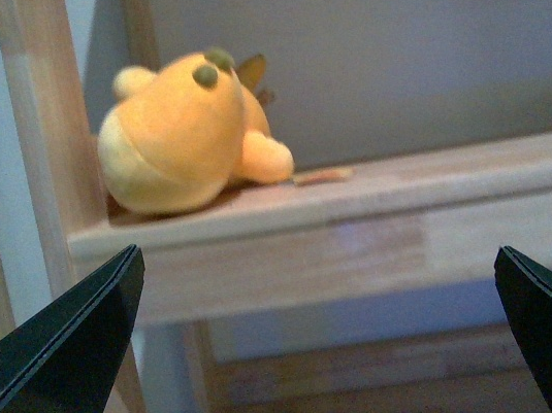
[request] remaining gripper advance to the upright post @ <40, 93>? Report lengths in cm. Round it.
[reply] 20
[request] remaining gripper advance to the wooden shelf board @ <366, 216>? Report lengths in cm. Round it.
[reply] 15
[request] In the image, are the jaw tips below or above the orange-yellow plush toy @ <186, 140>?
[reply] below
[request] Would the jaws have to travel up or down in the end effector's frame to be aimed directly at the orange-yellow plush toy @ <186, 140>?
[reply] down
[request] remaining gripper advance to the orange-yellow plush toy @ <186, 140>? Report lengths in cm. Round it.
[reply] 17
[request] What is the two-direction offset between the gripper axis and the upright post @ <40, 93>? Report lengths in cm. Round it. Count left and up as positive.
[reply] (18, -3)
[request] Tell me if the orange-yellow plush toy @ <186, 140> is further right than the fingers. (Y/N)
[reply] N
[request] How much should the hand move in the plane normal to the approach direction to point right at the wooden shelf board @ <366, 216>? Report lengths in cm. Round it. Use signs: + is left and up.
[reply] (-5, -10)
